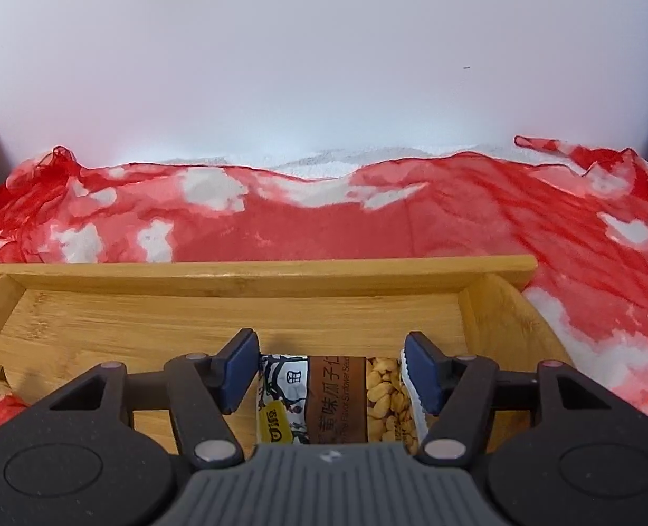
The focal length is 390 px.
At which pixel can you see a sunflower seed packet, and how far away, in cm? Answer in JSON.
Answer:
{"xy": [337, 397], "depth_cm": 13.1}

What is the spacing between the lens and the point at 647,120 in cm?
33.5

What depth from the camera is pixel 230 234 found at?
0.282 meters

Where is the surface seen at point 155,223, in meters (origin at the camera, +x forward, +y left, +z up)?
(0.307, 0.140, 0.032)

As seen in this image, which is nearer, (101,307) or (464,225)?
(101,307)

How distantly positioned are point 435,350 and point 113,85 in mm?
465

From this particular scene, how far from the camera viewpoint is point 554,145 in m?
0.351

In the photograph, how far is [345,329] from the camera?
0.190m

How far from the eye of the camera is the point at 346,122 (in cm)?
40.4

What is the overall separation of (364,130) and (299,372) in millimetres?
331

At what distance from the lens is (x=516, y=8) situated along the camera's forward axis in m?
0.292

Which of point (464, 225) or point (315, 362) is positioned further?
point (464, 225)

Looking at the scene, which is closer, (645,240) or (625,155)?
(645,240)

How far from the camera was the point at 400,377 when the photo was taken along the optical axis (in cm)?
13.6

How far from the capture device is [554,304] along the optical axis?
19.3cm

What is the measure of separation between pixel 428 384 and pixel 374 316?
0.091 m

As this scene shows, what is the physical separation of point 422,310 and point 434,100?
10.79 inches

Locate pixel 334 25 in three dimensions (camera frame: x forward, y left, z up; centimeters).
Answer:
(33.4, -0.9, 23.1)
